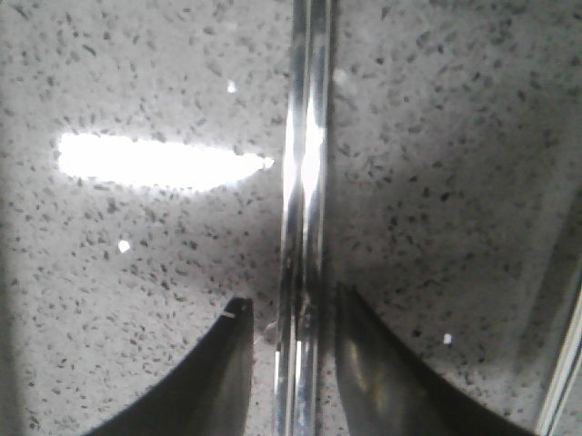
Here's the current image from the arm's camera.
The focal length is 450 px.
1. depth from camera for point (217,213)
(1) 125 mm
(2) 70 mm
1
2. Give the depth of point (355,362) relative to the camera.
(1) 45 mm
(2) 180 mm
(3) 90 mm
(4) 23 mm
3
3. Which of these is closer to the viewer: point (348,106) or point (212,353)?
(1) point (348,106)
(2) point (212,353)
2
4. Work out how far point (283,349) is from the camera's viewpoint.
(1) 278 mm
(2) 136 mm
2
